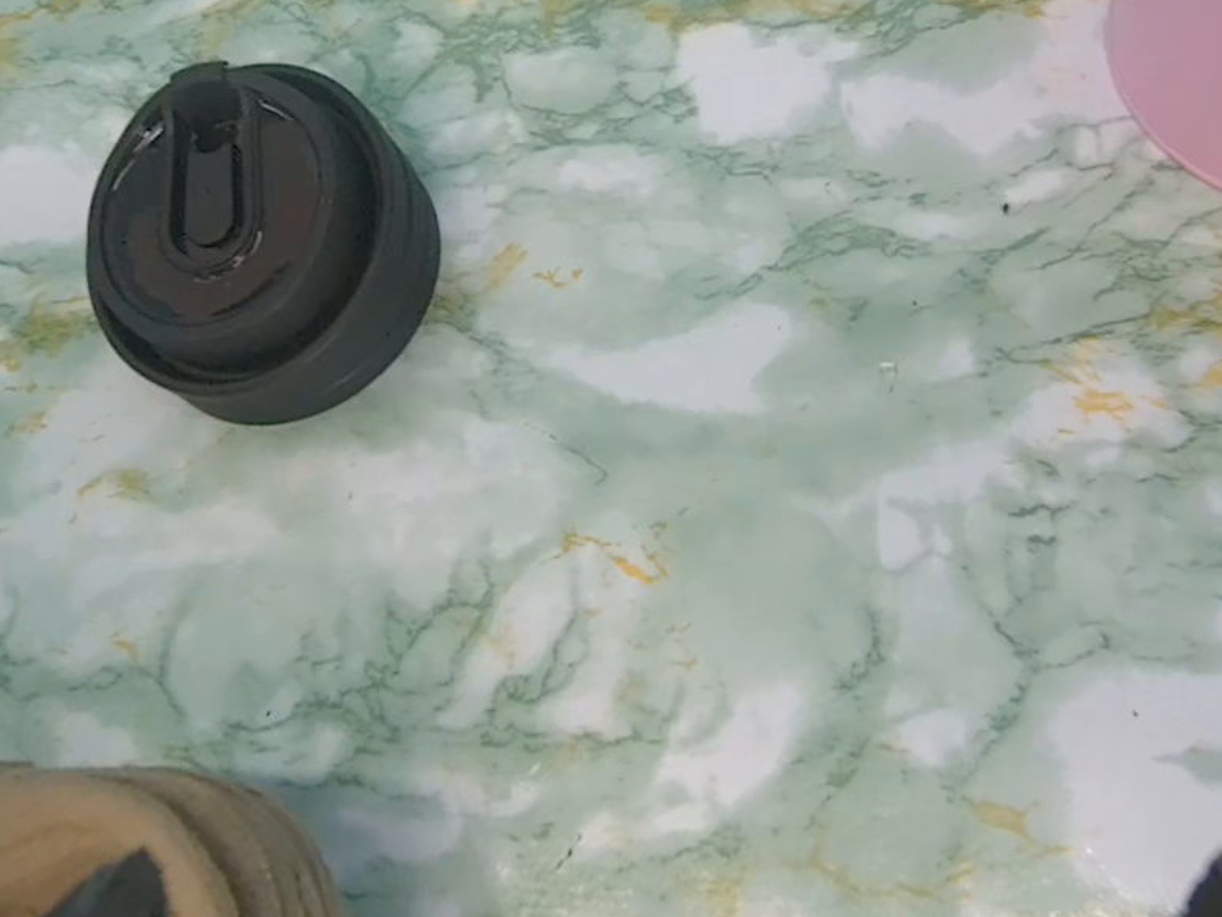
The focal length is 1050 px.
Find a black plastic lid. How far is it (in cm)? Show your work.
Location: (260, 216)
Edge pixels: (112, 153), (411, 332)
Size in the image = √((411 − 112)² + (332 − 153)²) = 348 px
Physical size ≈ 8.9 cm
Distance from the camera = focal length × physical size ÷ size in the image = 1050 × 8.9 ÷ 348 = 26.9 cm
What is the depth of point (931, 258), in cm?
28.6
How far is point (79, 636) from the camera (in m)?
0.269
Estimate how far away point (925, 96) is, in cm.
31.0
